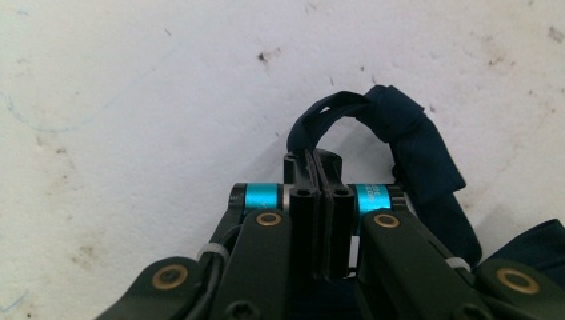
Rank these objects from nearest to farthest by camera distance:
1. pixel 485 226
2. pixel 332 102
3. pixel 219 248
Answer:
pixel 219 248
pixel 332 102
pixel 485 226

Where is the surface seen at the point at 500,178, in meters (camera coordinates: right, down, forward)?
(0.096, 0.008, 0.127)

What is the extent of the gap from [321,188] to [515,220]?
0.10m

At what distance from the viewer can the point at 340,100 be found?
99 millimetres

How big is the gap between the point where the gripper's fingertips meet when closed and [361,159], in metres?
0.03

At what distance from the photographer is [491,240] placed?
121mm

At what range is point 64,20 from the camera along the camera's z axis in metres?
0.17

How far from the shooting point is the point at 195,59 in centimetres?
15.7

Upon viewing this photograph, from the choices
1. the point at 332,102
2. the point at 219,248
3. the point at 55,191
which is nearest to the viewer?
the point at 219,248

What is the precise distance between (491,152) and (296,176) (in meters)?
0.10

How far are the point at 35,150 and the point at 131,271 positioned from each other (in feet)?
0.28

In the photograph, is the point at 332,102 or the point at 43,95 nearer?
the point at 332,102

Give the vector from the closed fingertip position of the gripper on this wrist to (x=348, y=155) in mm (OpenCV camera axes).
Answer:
(20, -10, 18)

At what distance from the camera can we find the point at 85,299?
0.13 metres

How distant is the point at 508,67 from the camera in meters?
0.14

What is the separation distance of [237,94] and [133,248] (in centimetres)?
8.9

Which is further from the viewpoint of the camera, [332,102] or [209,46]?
[209,46]

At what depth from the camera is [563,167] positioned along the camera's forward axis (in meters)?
0.13

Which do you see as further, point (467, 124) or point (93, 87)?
point (93, 87)

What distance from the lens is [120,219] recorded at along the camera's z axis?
0.14 m

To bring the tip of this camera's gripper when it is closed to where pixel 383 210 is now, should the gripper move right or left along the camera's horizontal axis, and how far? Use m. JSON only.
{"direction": "right", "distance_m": 0.017}

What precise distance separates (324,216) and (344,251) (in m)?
0.01

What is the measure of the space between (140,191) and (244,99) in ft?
0.22

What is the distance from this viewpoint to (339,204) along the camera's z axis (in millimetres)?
80

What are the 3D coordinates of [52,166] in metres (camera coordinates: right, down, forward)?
(-0.118, 0.003, 0.147)

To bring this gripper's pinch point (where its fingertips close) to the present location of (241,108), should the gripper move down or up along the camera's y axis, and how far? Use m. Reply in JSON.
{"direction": "up", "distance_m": 0.033}

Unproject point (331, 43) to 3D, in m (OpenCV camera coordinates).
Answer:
(0.026, -0.061, 0.152)
